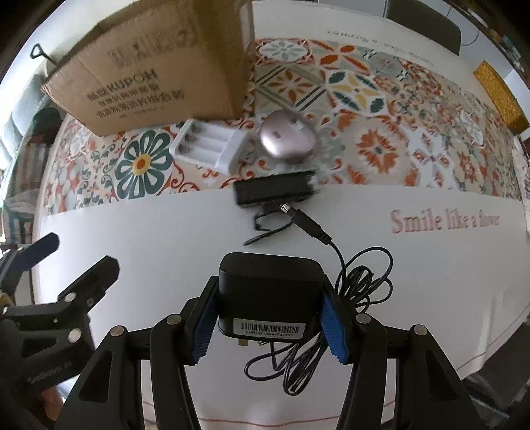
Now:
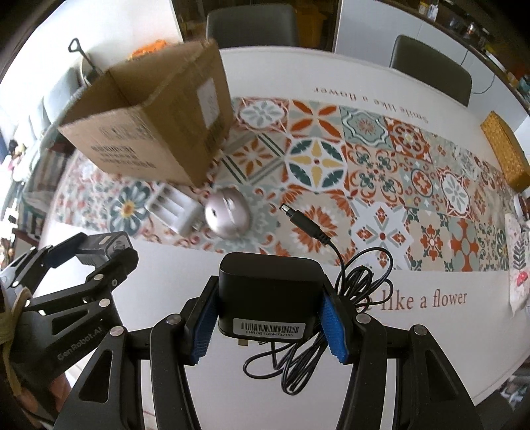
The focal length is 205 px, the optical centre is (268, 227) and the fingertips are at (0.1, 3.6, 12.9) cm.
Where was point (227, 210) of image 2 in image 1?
[293, 130]
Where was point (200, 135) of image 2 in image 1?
[242, 57]
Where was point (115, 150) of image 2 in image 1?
[126, 85]
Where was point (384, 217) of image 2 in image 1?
[428, 142]
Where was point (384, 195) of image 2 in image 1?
[422, 122]
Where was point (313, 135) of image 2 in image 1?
[344, 67]
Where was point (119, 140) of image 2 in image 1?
[139, 62]
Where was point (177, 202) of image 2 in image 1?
[215, 136]
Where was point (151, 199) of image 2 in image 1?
[176, 141]
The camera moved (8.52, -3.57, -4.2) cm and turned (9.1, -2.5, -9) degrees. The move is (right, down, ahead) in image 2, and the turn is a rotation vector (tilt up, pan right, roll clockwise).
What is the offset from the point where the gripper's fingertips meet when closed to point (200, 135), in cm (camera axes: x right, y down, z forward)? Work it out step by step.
Same point in image 1: (242, 57)
Lens distortion: too large to triangulate
Depth by eye: about 21.7 cm
Right of the camera: about -8.0 cm
Down from the camera: about -11.0 cm
Offset = (right, down, depth) - fingertips = (-8.0, -11.0, 21.7) - (0.1, 3.6, 12.9) = (-8.1, -14.6, 8.8) cm
If I closed now, would that point be between the fingertips? no
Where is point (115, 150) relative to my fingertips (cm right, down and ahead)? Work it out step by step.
Same point in image 1: (126, 85)
Lens distortion: too large to triangulate
Depth by eye: about 19.3 cm
Right of the camera: about -19.5 cm
Down from the camera: about -9.9 cm
Offset = (right, down, depth) - fingertips = (-19.5, -9.9, 19.3) - (0.1, 3.6, 12.9) = (-19.6, -13.5, 6.4) cm
If I closed now, would that point be between the fingertips? no
